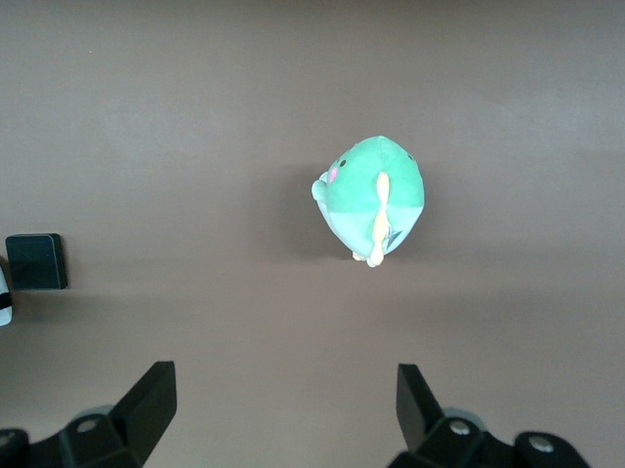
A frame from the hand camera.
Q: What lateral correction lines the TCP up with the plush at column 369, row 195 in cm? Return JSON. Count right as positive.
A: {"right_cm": 6.5}
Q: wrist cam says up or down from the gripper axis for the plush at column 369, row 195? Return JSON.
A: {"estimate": "up"}
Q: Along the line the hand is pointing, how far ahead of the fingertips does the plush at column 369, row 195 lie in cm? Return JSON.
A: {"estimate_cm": 21.0}
